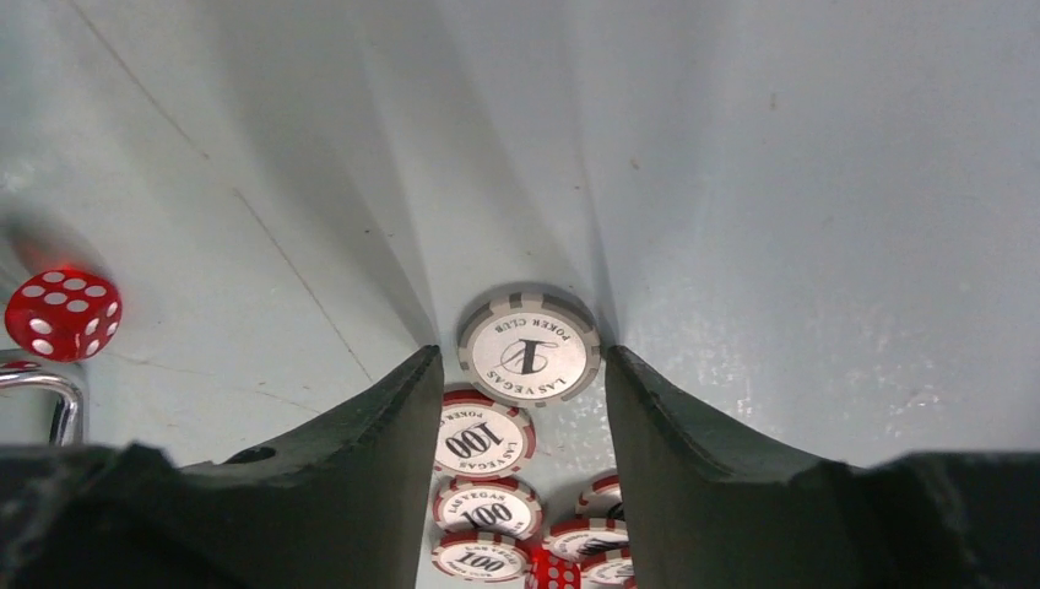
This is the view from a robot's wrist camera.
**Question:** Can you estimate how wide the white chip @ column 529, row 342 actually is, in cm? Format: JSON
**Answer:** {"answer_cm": 3.9}

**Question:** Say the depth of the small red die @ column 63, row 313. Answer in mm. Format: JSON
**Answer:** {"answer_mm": 129}

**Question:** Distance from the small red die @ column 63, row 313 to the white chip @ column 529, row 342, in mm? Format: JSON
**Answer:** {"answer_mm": 117}

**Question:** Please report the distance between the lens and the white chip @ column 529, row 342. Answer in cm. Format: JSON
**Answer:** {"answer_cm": 14.4}

